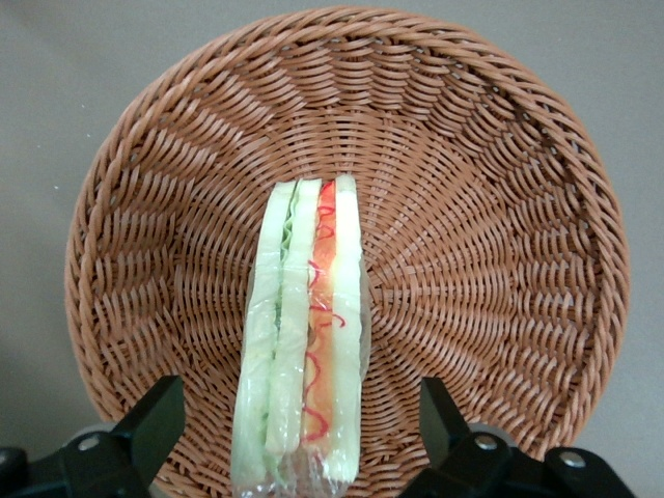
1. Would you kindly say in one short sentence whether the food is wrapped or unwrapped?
The food is wrapped in clear plastic.
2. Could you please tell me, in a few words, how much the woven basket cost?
Sorry, the photo can't tell.
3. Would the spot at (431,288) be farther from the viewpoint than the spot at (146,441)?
Yes.
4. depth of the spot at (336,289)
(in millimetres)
180
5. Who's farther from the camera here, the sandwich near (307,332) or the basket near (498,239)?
basket
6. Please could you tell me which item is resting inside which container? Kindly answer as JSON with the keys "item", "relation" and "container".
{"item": "sandwich", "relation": "in", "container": "round woven basket"}
